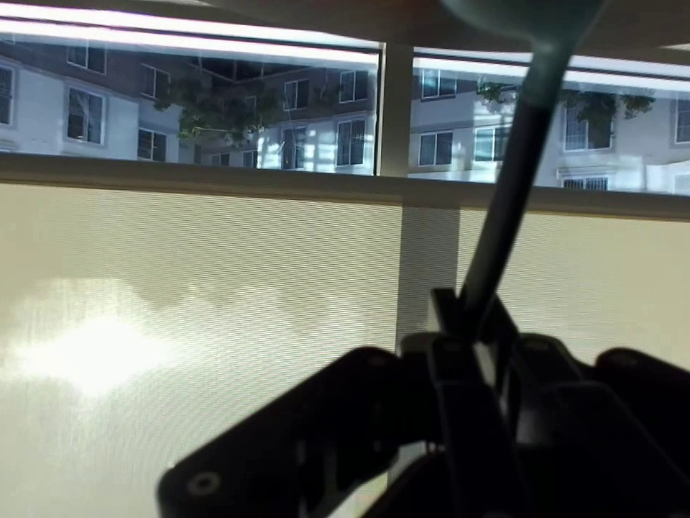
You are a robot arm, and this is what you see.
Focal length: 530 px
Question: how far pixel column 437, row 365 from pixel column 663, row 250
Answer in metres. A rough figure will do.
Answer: 0.76

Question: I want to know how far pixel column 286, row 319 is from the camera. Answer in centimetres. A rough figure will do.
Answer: 72

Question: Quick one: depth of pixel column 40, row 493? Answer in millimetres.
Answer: 696

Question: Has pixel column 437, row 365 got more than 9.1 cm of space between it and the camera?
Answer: yes

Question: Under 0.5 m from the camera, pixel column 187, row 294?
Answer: no

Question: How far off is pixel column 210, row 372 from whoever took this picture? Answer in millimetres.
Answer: 712

